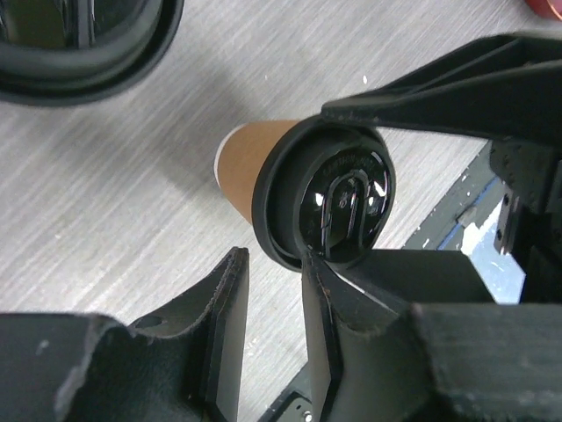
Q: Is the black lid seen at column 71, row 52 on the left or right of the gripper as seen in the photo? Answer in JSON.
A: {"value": "left"}
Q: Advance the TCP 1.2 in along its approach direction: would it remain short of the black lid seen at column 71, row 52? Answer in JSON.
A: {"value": false}
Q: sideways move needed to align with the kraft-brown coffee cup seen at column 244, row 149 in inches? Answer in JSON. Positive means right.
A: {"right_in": -0.7}
